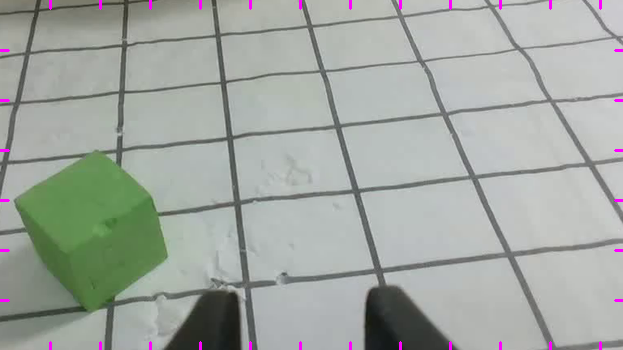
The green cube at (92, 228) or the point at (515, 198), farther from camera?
The point at (515, 198).
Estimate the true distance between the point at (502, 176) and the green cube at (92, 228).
16.1 cm.
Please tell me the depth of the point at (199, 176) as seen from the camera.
30.2 cm.
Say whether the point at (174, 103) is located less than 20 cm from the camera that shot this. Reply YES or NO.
NO.
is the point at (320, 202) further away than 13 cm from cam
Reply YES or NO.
YES.
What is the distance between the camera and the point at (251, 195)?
29.3 cm.
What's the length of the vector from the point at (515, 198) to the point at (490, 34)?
11.0 cm.
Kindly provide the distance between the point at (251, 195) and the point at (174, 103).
7.1 cm.
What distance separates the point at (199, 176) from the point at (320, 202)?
5.2 cm.
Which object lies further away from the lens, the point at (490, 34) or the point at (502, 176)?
The point at (490, 34).
